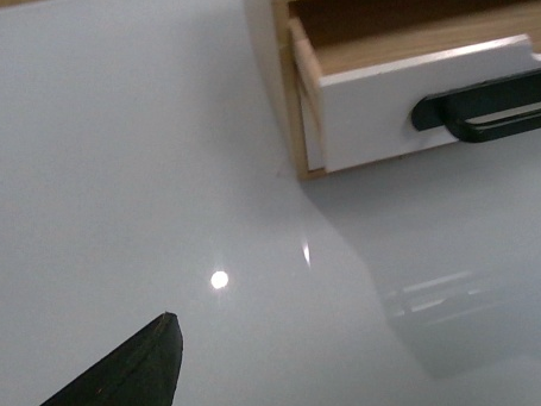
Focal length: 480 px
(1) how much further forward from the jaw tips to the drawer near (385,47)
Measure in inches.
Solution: 13.2 in.
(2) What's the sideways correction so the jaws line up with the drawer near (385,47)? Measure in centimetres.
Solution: Right: 4.4 cm.
